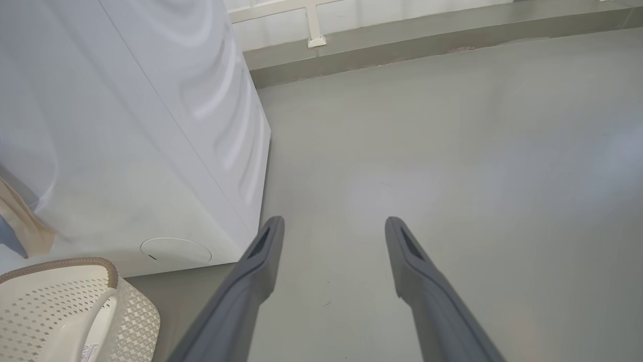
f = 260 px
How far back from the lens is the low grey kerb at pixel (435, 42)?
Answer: 81.6 cm
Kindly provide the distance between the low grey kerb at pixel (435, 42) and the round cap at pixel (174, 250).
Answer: 92.1 cm
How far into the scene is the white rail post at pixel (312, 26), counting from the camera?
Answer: 84.3 cm
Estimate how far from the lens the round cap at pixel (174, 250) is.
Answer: 40.3 cm
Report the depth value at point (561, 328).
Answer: 29.1 cm
